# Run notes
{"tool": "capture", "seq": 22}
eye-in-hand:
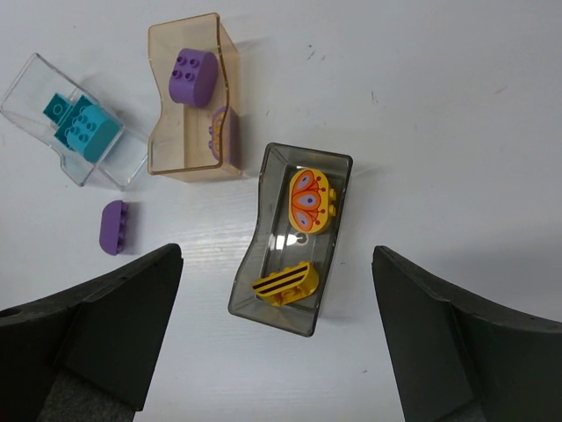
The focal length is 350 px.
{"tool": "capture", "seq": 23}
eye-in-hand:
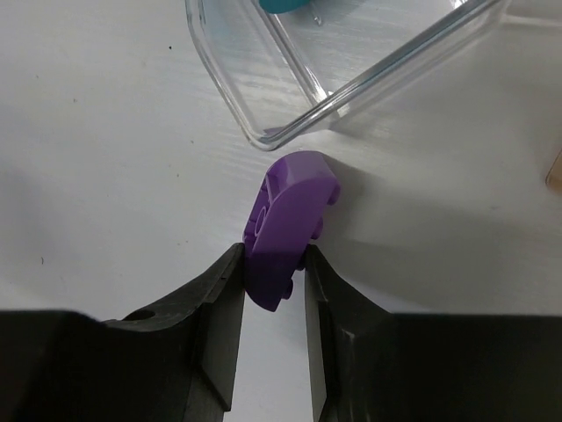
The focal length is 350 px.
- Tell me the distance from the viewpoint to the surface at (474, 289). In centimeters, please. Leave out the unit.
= 14
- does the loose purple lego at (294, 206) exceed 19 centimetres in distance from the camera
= no
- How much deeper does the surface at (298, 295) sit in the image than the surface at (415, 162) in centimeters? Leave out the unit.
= 3
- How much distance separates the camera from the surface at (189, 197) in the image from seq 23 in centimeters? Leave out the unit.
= 18
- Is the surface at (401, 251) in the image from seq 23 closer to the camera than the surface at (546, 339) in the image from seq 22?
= no
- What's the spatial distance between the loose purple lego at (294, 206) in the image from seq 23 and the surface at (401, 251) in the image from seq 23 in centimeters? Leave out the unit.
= 5
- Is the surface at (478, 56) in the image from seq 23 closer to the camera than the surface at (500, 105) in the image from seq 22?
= yes
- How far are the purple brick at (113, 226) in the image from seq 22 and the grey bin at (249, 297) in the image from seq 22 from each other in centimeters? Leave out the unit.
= 18
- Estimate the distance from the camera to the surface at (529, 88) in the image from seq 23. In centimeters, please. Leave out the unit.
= 12
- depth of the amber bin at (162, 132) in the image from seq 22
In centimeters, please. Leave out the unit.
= 37
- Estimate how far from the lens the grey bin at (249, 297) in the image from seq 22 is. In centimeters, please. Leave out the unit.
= 34
